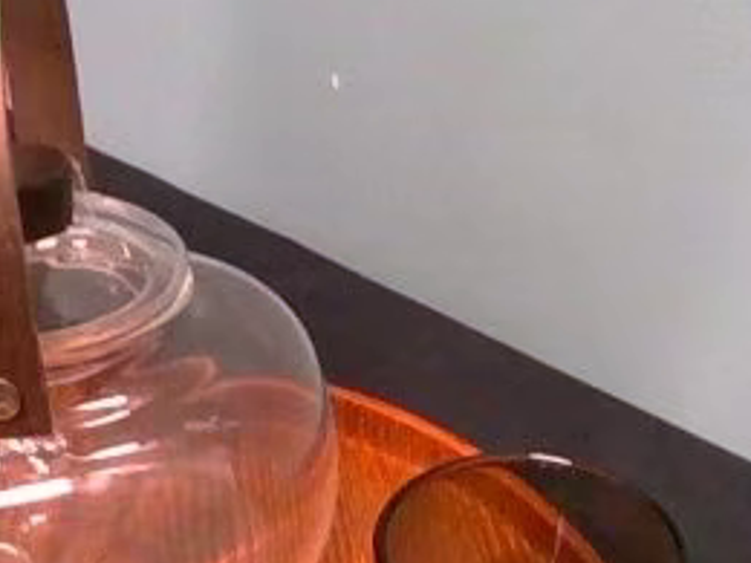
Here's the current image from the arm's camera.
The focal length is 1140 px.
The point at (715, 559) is zero inches above the work surface.
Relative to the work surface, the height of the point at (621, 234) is two inches.
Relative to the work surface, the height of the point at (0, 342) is four inches.
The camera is eight inches above the work surface.
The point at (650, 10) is five inches above the work surface.
